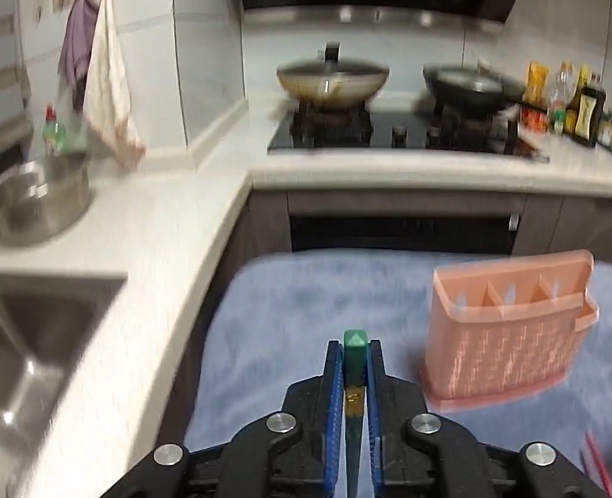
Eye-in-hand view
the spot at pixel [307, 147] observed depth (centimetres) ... 90.7
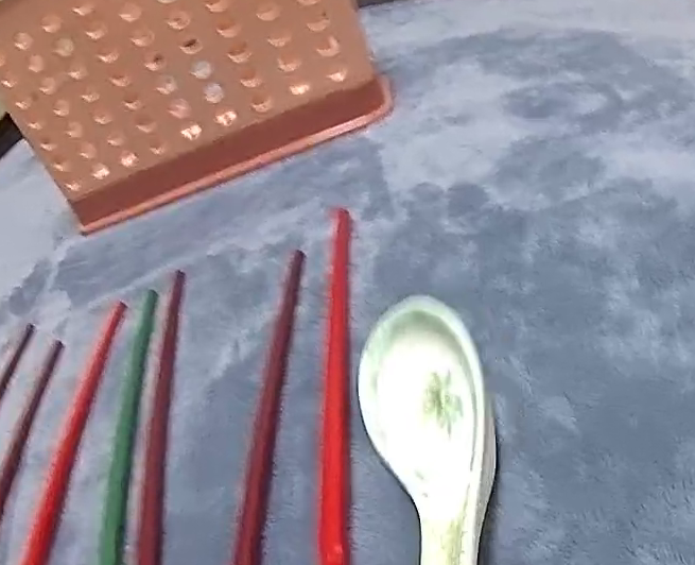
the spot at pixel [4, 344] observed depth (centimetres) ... 29.4
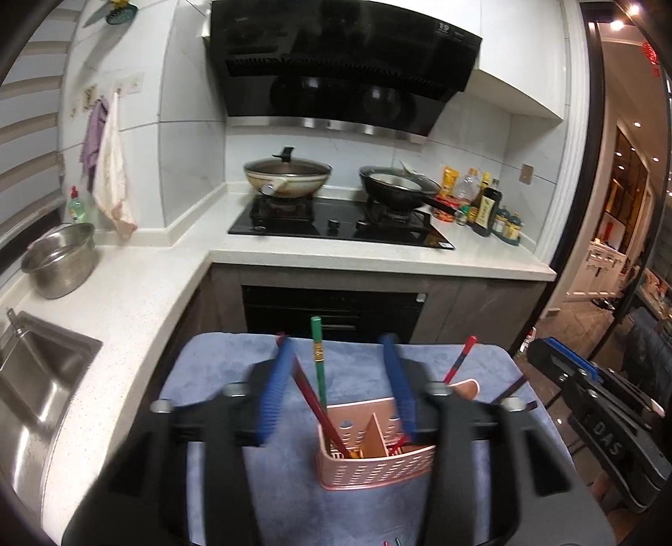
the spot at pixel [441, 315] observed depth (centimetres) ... 88.4
